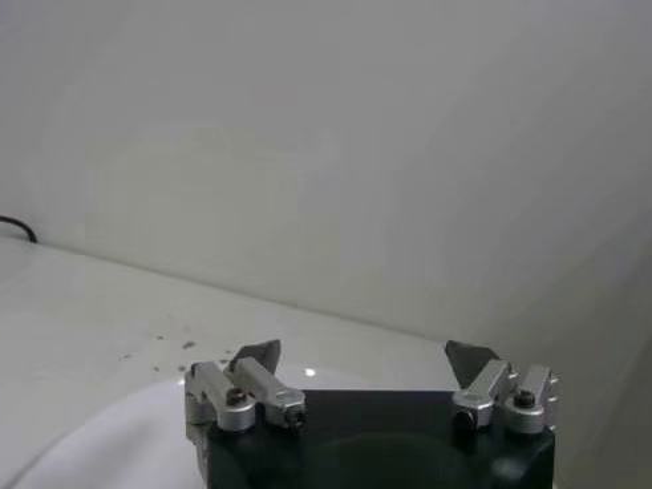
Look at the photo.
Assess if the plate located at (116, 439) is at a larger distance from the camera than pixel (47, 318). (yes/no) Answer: no
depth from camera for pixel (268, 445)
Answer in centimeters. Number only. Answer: 13.6
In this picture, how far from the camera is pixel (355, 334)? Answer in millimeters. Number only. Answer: 548
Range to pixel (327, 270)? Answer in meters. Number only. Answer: 0.576
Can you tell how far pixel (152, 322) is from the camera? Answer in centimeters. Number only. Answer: 45.2
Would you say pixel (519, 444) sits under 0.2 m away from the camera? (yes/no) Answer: yes
